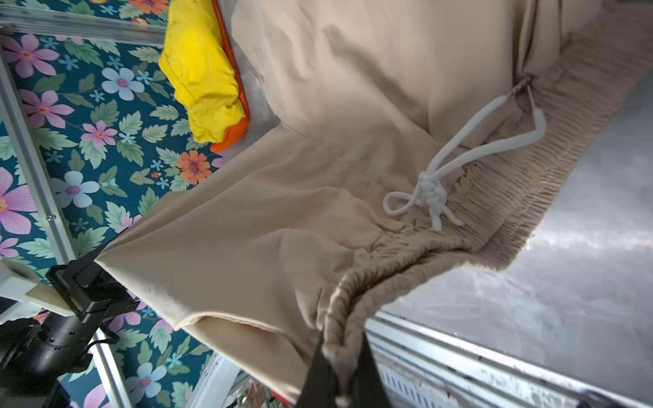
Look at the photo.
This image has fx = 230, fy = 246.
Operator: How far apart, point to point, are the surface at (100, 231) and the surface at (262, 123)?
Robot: Close to 0.54 meters.
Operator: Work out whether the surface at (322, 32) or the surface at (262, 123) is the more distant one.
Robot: I think the surface at (262, 123).
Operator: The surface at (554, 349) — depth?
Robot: Somewhere near 0.18 meters.
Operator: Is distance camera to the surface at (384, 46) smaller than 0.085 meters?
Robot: No
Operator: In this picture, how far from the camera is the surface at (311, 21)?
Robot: That's 0.25 meters.
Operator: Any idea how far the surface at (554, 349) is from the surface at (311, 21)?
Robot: Just about 0.37 meters.
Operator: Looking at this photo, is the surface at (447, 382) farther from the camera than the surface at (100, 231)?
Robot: No
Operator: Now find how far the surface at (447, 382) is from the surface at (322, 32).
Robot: Looks like 0.40 meters.
